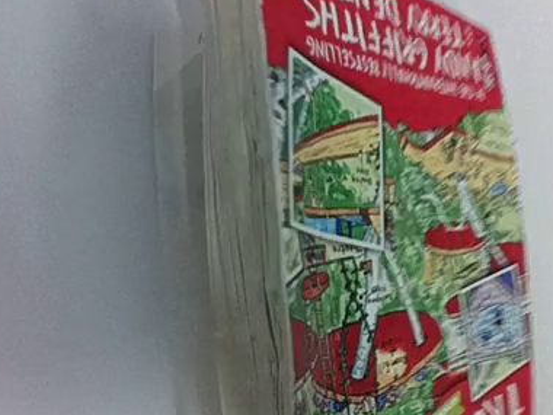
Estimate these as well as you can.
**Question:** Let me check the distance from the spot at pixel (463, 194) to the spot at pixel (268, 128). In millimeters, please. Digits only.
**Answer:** 77

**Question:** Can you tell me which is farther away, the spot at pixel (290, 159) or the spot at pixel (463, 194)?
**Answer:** spot at pixel (463, 194)

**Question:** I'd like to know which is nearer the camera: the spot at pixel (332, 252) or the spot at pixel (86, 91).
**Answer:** spot at pixel (332, 252)

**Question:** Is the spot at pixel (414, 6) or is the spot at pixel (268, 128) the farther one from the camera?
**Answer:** spot at pixel (414, 6)

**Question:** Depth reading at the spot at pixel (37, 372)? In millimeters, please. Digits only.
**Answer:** 135

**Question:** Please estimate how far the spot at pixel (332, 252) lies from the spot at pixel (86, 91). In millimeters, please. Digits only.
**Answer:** 94

